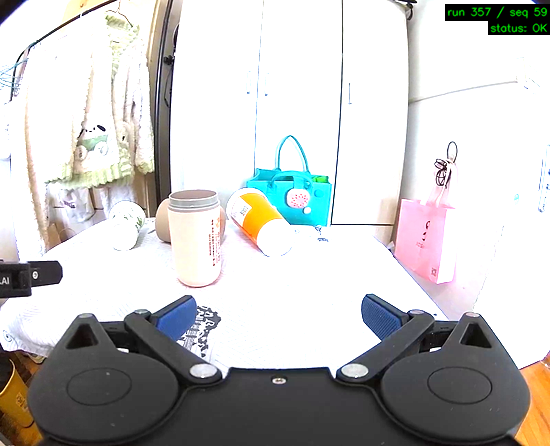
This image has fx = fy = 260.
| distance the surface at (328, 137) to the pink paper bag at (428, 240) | 58.8 cm |
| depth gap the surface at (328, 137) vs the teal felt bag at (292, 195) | 15.7 cm |
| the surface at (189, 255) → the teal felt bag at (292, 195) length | 61.7 cm |
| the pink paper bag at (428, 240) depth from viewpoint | 82.0 cm |
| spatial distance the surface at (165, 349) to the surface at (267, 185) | 82.7 cm |
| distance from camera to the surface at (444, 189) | 78.0 cm |
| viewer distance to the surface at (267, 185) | 86.1 cm |
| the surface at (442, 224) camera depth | 73.3 cm |
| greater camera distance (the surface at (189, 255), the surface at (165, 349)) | the surface at (189, 255) |
